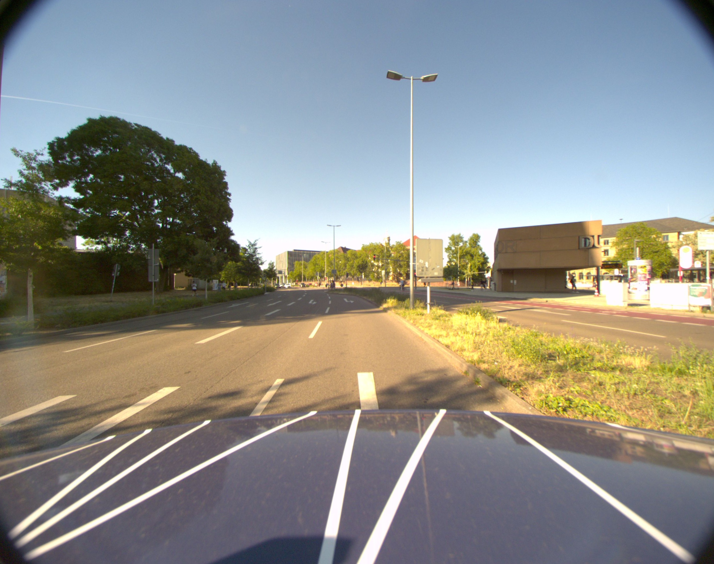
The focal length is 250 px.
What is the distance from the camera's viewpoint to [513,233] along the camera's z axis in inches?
1127

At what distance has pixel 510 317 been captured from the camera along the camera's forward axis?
11.5 metres

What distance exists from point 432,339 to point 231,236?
3215 centimetres

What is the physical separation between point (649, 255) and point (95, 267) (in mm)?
129289

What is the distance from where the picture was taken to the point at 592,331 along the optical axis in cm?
815

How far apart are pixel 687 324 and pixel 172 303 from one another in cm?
2497

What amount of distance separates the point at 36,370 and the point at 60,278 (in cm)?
3211

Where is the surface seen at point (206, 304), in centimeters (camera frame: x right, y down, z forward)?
(-1156, 147, 1908)

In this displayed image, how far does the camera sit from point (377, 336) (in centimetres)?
753

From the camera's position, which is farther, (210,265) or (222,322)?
(210,265)

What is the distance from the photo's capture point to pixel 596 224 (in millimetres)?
25390

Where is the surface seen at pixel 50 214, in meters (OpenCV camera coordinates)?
(-10.32, -2.35, 8.40)

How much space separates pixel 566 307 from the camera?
1479 centimetres

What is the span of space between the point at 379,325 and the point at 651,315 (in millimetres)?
12037

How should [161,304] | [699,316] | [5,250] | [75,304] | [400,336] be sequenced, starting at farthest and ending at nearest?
1. [75,304]
2. [161,304]
3. [699,316]
4. [5,250]
5. [400,336]

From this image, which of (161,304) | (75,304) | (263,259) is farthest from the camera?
(263,259)

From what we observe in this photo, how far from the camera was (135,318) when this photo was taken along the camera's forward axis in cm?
1239

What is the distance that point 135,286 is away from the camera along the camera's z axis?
34.3m

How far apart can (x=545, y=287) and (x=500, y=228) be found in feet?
30.0

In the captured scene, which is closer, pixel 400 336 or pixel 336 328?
pixel 400 336

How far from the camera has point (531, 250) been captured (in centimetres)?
2788

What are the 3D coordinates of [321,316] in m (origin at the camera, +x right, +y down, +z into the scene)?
(-1.87, 1.57, 12.71)

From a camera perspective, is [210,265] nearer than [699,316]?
No
